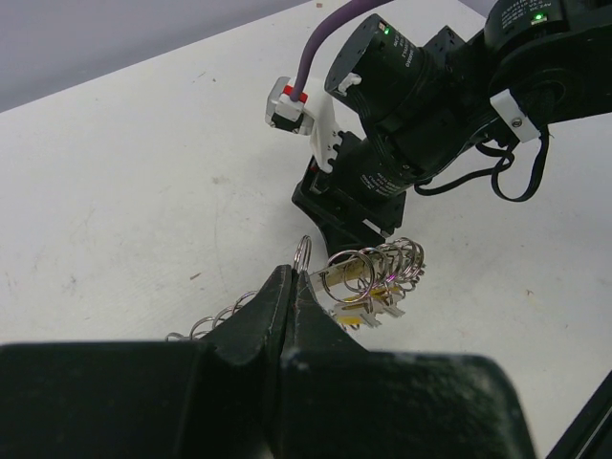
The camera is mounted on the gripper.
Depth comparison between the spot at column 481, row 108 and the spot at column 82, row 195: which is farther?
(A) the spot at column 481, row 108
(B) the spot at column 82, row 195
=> B
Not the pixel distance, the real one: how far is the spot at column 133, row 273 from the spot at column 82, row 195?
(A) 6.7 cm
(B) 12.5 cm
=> B
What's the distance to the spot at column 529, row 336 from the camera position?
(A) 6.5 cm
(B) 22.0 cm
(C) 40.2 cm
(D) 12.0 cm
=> C
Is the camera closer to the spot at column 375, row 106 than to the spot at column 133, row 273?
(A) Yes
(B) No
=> A
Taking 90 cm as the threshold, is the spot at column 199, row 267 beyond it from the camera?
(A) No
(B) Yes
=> A
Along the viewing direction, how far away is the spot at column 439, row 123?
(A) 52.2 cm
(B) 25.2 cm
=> B
